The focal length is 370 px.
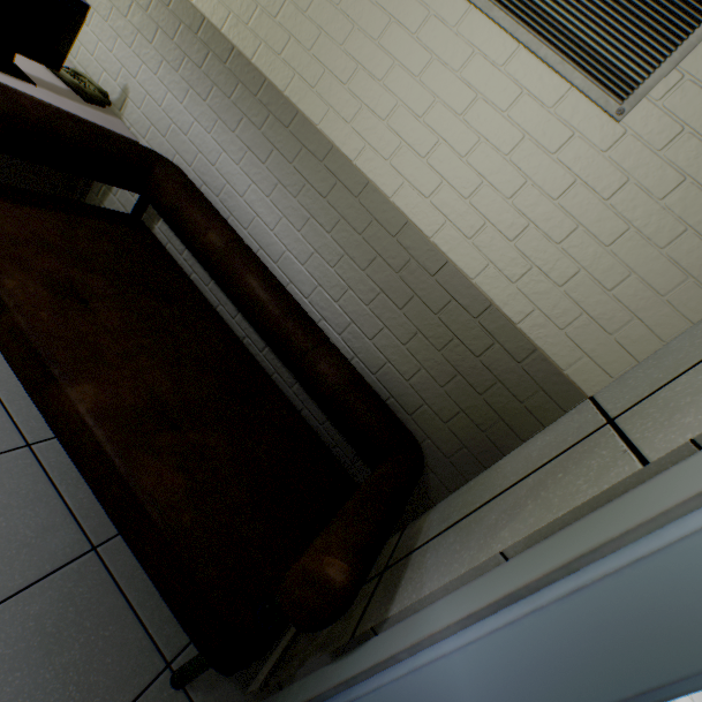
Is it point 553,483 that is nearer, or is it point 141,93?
point 553,483

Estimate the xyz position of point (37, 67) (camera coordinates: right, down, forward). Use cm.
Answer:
(-159, -144, 191)

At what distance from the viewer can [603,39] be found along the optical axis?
1243 mm

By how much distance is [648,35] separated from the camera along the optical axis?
1196mm

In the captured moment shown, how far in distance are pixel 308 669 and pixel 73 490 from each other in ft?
3.71

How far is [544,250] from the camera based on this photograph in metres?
1.39

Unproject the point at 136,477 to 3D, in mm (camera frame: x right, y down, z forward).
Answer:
(-652, 387, 1131)

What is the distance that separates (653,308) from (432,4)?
142cm

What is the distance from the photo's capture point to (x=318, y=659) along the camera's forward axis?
1227mm

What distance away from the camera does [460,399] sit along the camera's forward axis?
5.19 ft

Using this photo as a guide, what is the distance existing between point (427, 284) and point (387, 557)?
118 cm

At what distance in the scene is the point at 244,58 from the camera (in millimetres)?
1811

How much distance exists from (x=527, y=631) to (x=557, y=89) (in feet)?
5.42

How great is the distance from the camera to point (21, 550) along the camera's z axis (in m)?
1.27

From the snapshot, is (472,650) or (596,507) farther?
(596,507)

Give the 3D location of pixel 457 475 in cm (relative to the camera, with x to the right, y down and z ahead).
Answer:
(47, 55, 163)

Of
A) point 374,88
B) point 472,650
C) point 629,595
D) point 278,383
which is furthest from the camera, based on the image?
point 278,383

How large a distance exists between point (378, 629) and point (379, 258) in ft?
4.51

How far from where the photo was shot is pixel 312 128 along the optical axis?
1.71 metres

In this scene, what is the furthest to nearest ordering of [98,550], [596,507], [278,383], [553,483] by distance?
[278,383], [98,550], [553,483], [596,507]

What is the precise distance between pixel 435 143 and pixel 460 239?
40 cm

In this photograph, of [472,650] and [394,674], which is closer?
[472,650]

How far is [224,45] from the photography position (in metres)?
1.85
